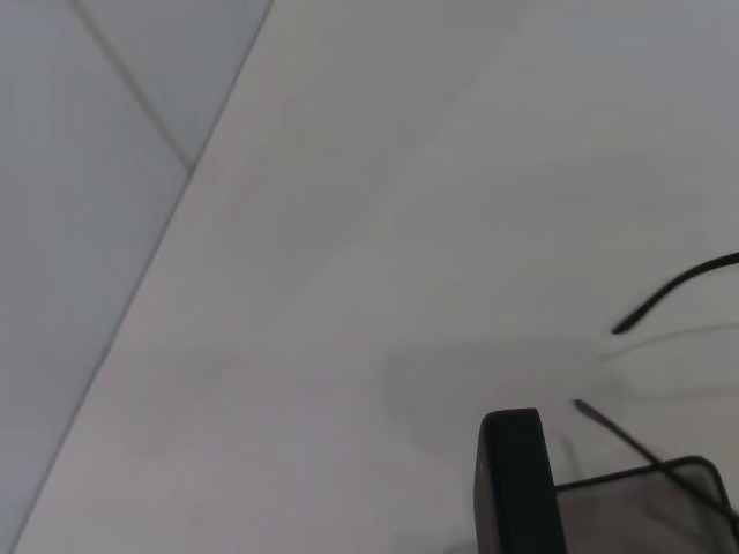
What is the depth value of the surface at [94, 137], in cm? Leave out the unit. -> 38.9
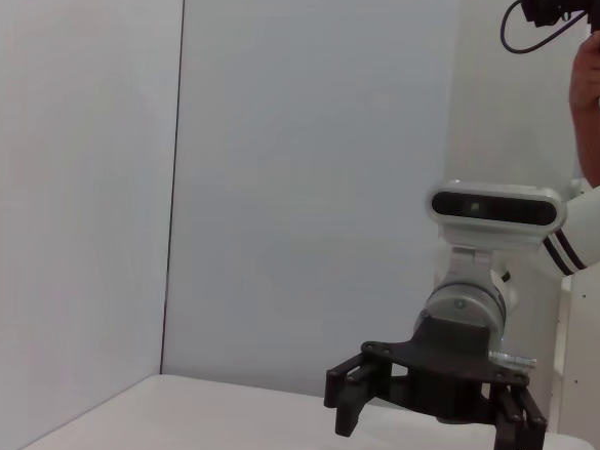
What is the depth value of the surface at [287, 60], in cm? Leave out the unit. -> 87.3
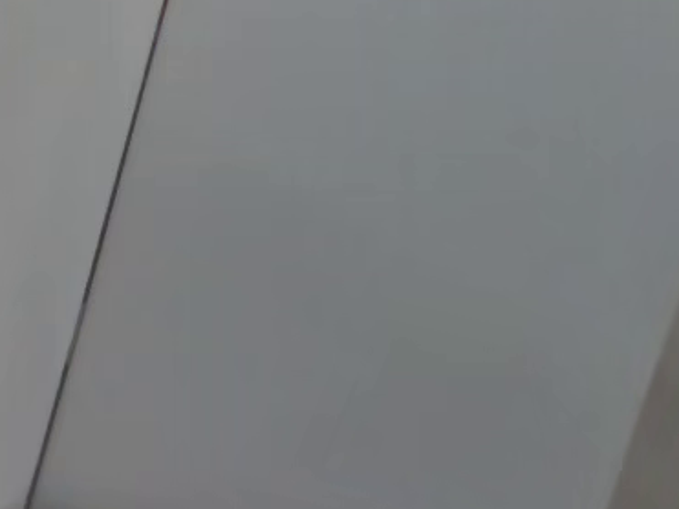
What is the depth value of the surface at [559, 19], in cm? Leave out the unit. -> 71.2
